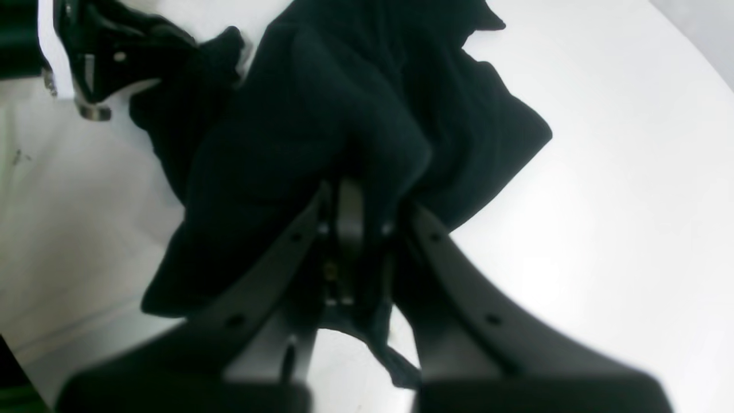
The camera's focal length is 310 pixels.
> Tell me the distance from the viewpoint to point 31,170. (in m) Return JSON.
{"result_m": 0.247}
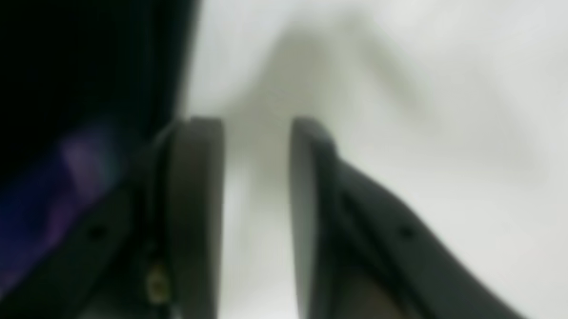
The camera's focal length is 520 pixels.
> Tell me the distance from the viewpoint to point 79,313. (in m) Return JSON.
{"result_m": 0.064}
